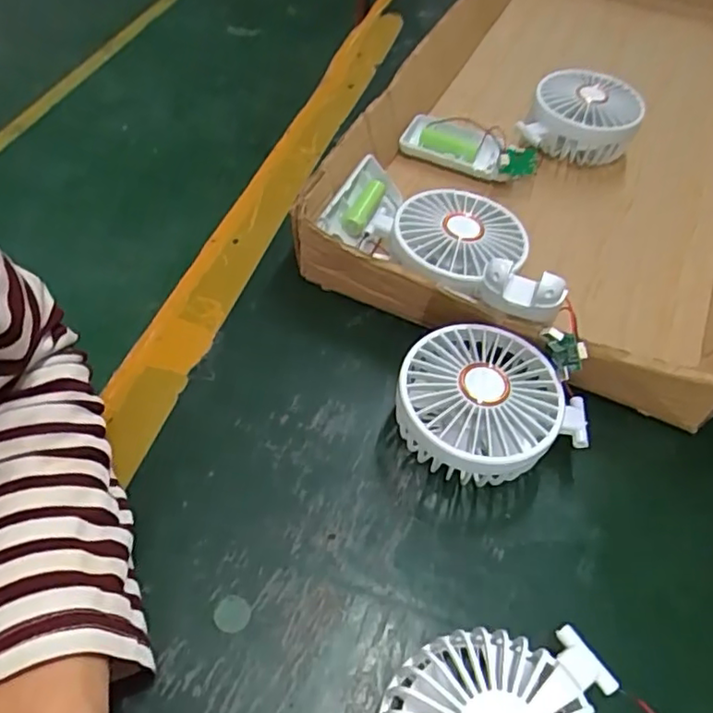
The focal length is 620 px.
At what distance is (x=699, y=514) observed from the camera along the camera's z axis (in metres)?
0.338

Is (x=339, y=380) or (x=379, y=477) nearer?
(x=379, y=477)

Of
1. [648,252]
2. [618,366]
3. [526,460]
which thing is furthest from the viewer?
[648,252]

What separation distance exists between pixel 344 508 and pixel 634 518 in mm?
157

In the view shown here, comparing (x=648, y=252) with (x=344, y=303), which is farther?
(x=648, y=252)

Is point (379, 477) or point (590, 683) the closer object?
point (590, 683)

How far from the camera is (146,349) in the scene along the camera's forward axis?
0.376m

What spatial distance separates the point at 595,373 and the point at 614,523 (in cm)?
8.2

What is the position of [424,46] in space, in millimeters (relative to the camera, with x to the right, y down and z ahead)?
(56, -254, 509)

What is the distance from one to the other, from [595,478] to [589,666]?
0.110m

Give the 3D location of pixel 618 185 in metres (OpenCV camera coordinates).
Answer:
(0.215, -0.141, 0.510)

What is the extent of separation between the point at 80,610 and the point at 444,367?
0.663 ft

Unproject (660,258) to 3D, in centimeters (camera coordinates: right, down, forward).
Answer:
(22.7, -7.3, 46.2)

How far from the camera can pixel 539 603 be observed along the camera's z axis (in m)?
0.303

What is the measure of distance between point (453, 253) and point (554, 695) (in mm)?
248

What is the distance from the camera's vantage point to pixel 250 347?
38.9 centimetres

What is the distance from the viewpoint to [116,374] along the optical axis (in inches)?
14.45

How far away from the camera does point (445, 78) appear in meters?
0.558

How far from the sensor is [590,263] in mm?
451

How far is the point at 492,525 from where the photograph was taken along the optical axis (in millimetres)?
329

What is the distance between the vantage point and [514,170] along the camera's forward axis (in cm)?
48.4

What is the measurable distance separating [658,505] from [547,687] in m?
0.143

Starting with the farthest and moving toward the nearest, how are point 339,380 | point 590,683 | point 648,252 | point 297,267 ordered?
point 648,252 → point 297,267 → point 339,380 → point 590,683
